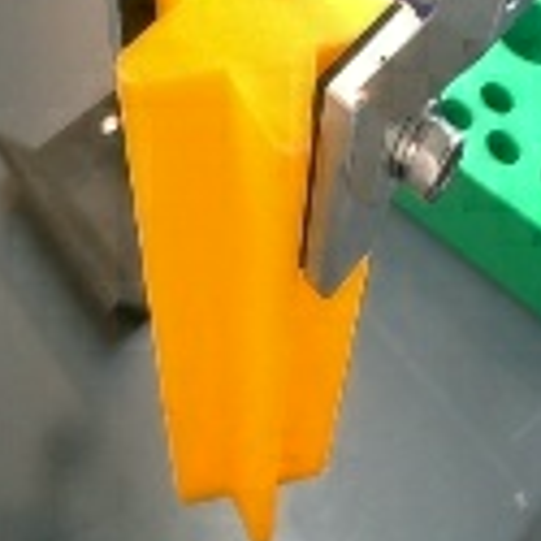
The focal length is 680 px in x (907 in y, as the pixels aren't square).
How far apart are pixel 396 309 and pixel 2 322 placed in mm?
237

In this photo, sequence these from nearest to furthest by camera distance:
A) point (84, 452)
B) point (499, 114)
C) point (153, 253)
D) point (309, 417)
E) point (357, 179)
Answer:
point (357, 179), point (153, 253), point (309, 417), point (84, 452), point (499, 114)

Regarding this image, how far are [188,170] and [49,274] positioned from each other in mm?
293

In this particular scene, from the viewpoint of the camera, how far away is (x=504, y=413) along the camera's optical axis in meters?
0.40

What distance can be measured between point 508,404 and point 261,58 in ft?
1.09

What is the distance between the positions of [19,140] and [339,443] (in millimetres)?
255

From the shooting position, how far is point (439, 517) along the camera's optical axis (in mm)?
369

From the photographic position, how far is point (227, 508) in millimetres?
354

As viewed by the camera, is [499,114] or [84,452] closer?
[84,452]

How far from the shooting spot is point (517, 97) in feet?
1.46

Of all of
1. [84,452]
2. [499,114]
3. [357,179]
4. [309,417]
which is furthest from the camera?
[499,114]

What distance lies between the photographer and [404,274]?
43.6cm

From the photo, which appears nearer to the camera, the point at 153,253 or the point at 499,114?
the point at 153,253

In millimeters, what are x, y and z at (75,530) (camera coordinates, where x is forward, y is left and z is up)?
(337, 100, -100)

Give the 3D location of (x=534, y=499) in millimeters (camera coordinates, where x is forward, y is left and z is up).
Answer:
(382, -144, -95)

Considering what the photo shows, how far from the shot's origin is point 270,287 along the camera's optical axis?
14.7 cm

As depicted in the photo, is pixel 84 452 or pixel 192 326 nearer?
pixel 192 326

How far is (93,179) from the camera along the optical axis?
426 millimetres

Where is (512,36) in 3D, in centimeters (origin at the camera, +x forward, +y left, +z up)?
(51.9, -17.8, 13.0)

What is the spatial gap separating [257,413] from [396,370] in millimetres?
235

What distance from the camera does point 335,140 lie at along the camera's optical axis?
114 millimetres

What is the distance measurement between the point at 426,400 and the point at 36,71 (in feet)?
1.02

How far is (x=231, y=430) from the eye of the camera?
196 millimetres
